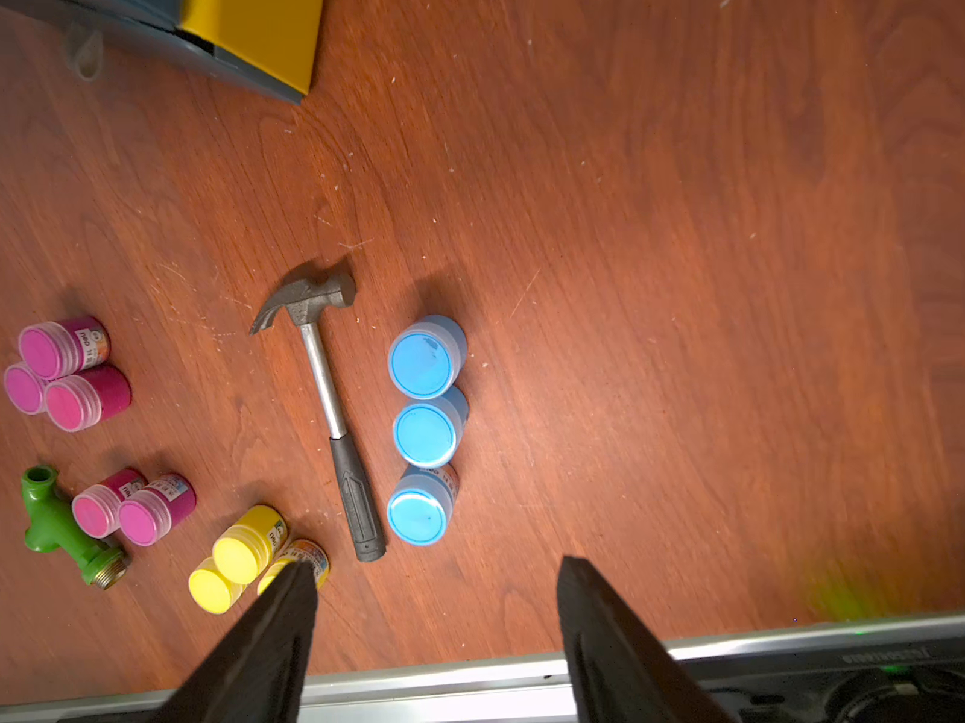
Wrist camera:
What distance separates the shut yellow drawer at (256, 38) from the camera? (Unit: centimeters)
Approximately 15 cm.
image from the wrist: is it up or down to get on the shut yellow drawer at (256, 38)
Up, in its own frame.
Need the left-right offset of the shut yellow drawer at (256, 38) wrt the fingertips. (Unit: centimeters)
For the shut yellow drawer at (256, 38): 7 cm left.
